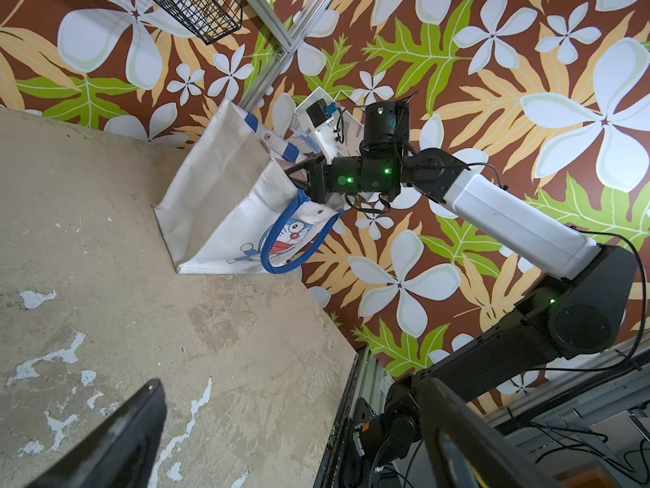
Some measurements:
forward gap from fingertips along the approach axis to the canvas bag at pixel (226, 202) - 13.7 in
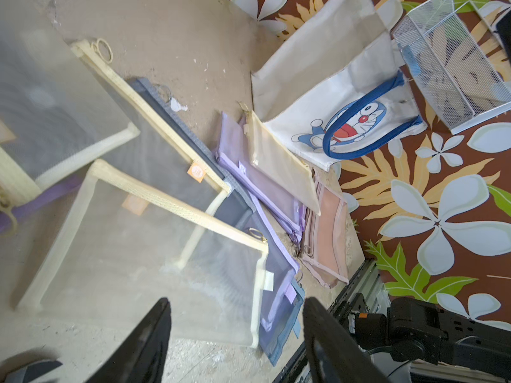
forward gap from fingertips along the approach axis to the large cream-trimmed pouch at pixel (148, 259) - 4.1 in
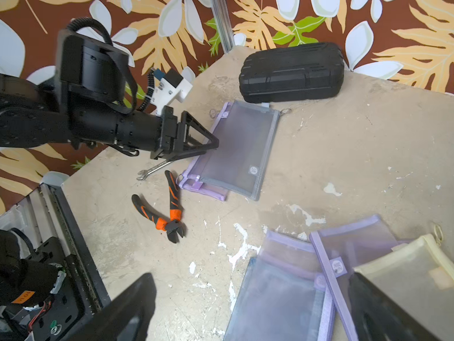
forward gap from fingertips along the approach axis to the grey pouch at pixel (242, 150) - 13.8 in
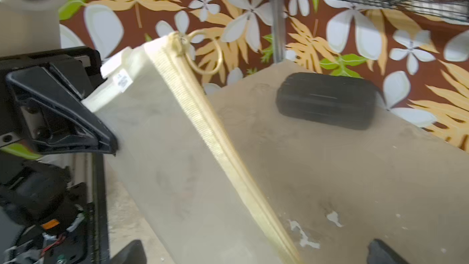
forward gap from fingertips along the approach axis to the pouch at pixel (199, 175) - 2.1 in
